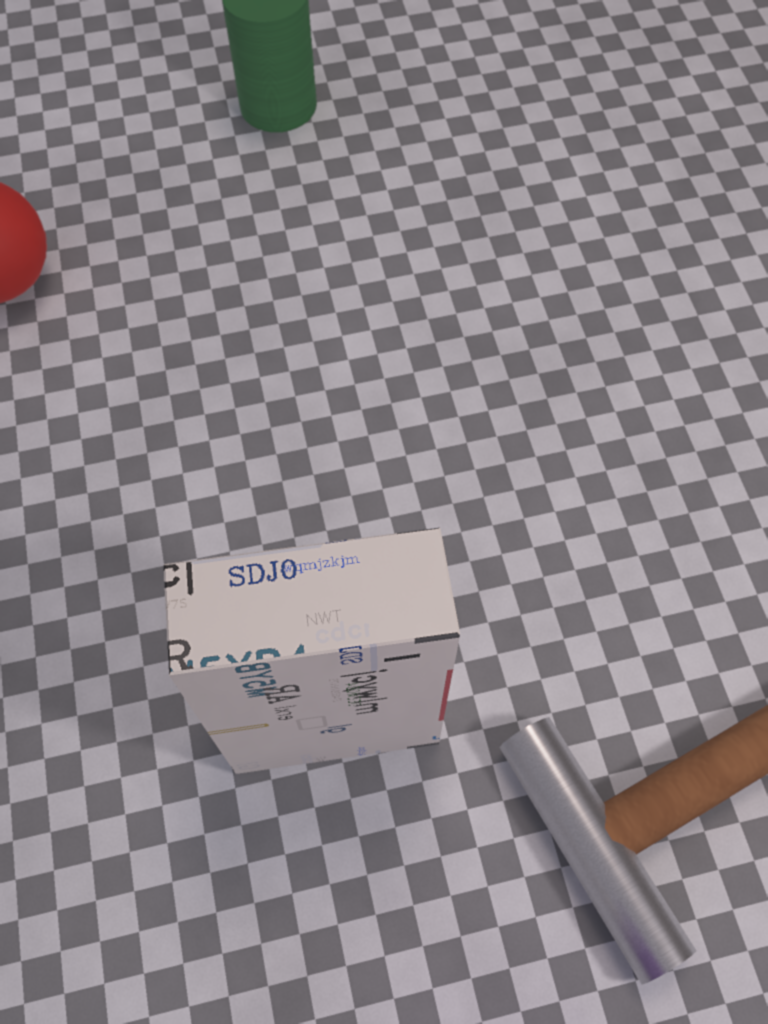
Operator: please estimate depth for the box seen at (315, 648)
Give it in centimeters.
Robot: 32.0 centimeters.
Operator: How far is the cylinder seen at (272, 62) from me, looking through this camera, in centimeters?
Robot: 58.6 centimeters.
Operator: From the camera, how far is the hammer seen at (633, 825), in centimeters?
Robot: 42.1 centimeters.
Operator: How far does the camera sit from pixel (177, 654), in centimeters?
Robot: 32.0 centimeters.
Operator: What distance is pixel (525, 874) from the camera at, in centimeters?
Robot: 43.7 centimeters.
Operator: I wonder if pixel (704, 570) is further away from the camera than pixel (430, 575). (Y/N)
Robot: Y.
